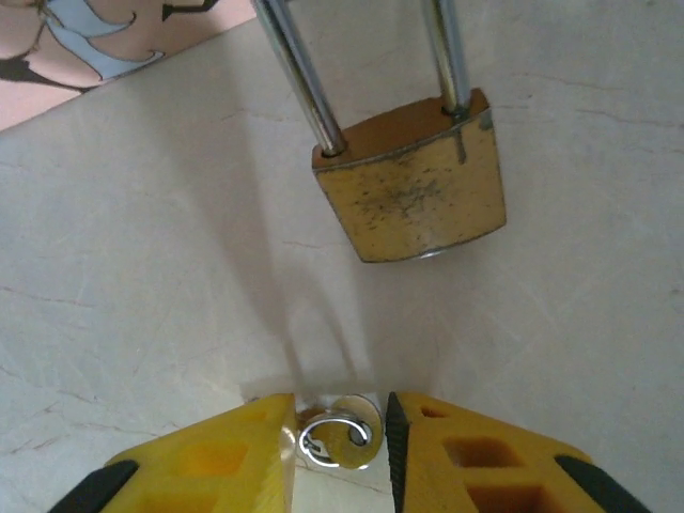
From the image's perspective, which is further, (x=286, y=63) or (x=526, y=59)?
(x=526, y=59)

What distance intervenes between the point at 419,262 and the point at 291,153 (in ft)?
0.124

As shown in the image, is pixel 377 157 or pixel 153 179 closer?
pixel 377 157

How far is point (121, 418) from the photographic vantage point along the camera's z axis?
0.112m

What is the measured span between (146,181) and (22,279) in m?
0.048

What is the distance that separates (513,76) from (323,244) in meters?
0.053

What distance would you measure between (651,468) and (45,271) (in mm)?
151

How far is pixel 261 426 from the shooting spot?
0.075 metres

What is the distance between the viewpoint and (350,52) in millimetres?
91

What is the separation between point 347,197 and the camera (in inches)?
2.86

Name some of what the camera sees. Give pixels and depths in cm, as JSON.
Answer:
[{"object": "padlock", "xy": [412, 182], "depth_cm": 6.9}, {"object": "key", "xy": [339, 436], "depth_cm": 9.6}]

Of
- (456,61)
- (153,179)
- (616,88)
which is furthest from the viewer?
(153,179)

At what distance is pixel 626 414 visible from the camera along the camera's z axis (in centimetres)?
8.4

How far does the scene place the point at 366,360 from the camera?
0.095 m

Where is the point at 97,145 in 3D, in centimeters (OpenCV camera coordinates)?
(-6.1, -2.9, 10.7)

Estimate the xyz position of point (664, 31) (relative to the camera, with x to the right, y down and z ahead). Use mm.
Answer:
(61, -42, 78)

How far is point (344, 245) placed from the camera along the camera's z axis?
94 millimetres

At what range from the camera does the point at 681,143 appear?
7.9cm
